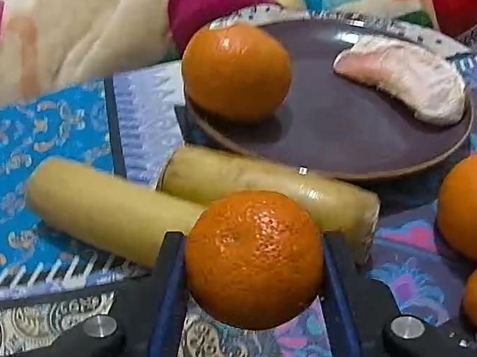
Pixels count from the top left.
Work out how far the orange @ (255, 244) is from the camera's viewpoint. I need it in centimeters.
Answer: 10.1 cm
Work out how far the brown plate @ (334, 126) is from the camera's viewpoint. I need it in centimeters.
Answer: 27.6 cm
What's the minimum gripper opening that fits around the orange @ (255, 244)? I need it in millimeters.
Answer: 34 mm
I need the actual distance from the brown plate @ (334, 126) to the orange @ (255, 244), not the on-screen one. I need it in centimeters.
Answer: 18.4 cm
